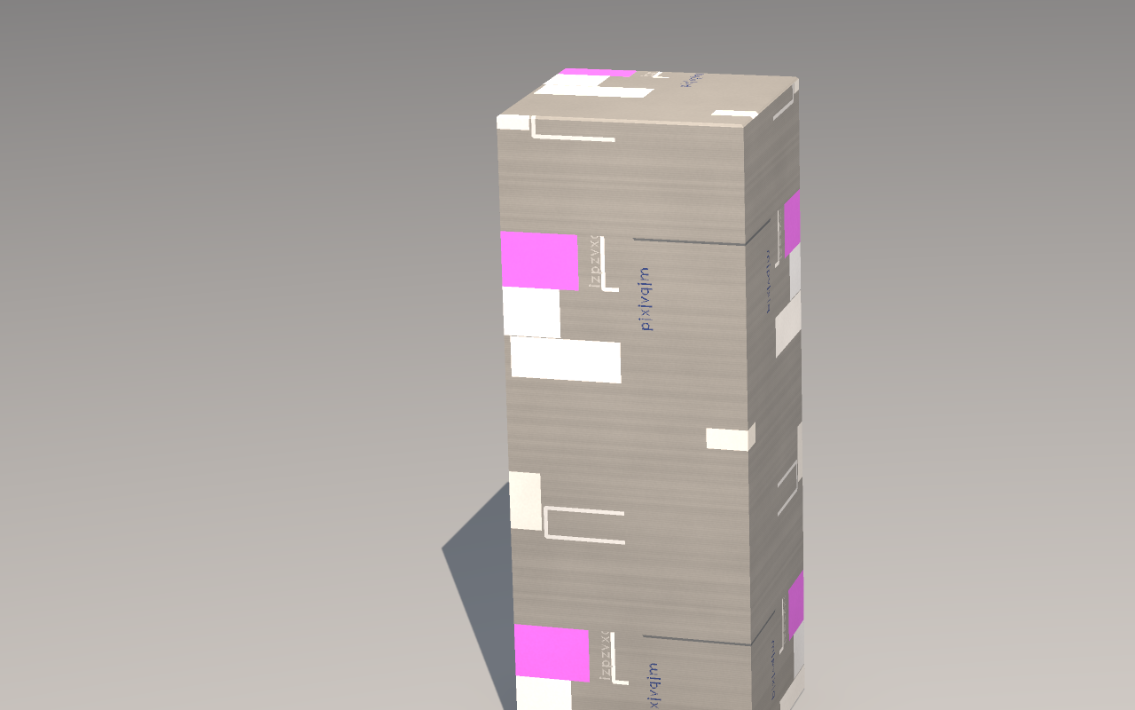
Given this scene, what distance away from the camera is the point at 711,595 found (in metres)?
1.101

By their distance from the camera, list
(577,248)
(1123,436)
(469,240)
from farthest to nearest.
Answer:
(469,240)
(1123,436)
(577,248)

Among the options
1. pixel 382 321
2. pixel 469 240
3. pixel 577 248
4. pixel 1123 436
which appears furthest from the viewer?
pixel 469 240

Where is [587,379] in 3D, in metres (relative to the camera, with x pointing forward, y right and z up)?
(1.093, 0.006, -0.007)

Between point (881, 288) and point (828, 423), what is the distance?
0.675 ft

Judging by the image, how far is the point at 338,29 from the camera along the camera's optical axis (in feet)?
7.443

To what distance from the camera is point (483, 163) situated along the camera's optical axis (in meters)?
1.906

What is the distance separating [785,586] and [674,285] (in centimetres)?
12.2

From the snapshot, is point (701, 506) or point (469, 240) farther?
point (469, 240)

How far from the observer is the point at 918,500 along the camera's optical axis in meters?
1.357

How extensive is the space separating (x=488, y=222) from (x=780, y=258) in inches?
26.95

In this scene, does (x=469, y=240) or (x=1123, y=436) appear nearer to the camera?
(x=1123, y=436)

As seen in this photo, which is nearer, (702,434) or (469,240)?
(702,434)

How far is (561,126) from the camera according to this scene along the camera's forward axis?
1.072 meters

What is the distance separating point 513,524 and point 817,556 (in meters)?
0.216

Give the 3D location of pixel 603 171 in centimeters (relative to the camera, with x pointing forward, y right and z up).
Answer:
(107.2, 1.1, 5.5)

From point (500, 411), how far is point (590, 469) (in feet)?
1.251

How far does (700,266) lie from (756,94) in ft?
0.200

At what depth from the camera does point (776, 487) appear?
1122mm

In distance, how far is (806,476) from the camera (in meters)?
1.389

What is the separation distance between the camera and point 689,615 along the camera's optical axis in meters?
1.105

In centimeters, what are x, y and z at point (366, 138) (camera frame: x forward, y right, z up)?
(197.2, -11.1, 12.0)

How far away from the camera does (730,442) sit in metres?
1.084
